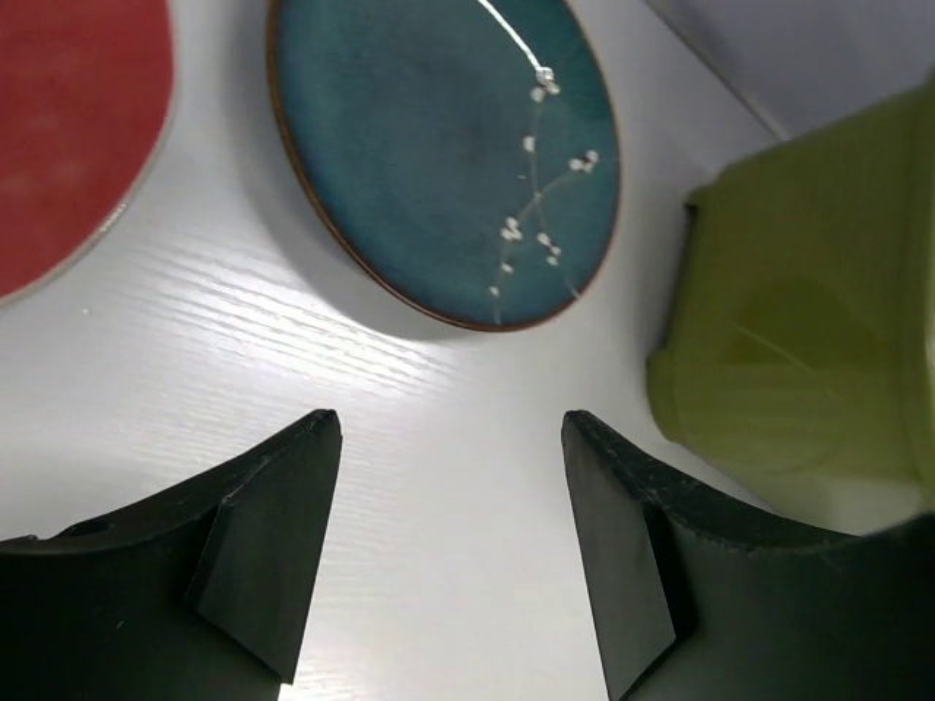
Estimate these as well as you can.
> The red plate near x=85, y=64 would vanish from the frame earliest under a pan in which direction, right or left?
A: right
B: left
A: right
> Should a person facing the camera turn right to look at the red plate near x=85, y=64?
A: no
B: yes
B: yes
